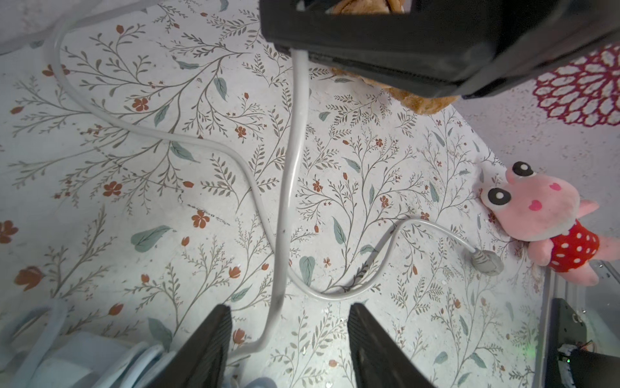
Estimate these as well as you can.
Query: Say which is more distant from the camera: the pink plush located at x=543, y=218 or the spot at x=203, y=273.
Result: The pink plush located at x=543, y=218
Query: Say which is more distant from the camera: the grey plug located at x=486, y=262 or the spot at x=56, y=145.
Result: The grey plug located at x=486, y=262
Query: Say which is more distant from the camera: the spot at x=268, y=286 or the spot at x=468, y=283.
Result: The spot at x=468, y=283
Query: Say which is more distant from the camera: the spot at x=111, y=209 or the spot at x=209, y=328.
Result: The spot at x=111, y=209
Query: The spot at x=120, y=334 is how far from the camera?
Result: Around 17.3 cm
Query: So how far is the pink plush located at x=543, y=218 from the grey plug located at x=486, y=262?
Result: Around 12.1 cm
